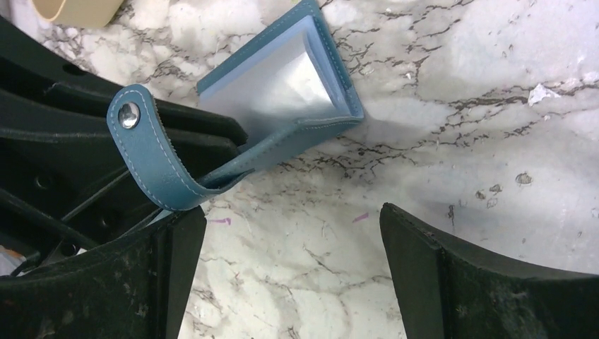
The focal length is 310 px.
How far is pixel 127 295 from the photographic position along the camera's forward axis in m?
0.09

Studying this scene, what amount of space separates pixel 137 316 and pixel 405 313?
0.300 feet

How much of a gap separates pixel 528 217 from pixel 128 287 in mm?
164

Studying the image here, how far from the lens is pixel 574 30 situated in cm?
12.2

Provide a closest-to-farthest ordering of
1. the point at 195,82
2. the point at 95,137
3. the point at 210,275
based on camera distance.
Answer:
the point at 95,137, the point at 195,82, the point at 210,275

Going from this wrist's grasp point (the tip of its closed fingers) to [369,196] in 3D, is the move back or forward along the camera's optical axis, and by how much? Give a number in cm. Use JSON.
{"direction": "forward", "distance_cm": 3.1}

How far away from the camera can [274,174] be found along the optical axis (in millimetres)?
214

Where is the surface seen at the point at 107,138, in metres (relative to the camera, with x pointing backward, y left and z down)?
(-0.116, 0.074, -0.012)

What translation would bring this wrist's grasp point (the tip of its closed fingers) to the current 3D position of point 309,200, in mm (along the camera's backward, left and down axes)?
(-54, -10, 1)

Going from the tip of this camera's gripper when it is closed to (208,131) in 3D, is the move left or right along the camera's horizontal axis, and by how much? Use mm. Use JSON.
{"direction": "left", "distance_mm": 37}

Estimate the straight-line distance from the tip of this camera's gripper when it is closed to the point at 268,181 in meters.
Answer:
0.07

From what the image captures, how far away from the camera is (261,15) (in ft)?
0.65

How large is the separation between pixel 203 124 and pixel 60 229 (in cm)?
7.6

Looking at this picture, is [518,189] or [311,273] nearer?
[518,189]

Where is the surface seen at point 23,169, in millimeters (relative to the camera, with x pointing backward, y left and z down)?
(-122, 111, -1)

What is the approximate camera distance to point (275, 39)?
0.18 metres

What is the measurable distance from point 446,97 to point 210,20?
170 mm

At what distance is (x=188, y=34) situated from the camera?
9.24 inches

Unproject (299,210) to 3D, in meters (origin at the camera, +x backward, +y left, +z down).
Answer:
(-0.209, 0.001, 0.027)

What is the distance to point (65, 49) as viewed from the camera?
0.34m

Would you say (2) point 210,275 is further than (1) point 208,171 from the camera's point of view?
Yes

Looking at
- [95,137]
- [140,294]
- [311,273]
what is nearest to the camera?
[140,294]

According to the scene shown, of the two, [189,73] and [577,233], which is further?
[189,73]

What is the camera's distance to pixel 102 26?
10.94 inches

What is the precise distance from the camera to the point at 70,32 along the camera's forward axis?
1.069 feet

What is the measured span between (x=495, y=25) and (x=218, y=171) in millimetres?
138

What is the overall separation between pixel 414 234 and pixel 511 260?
0.03 meters
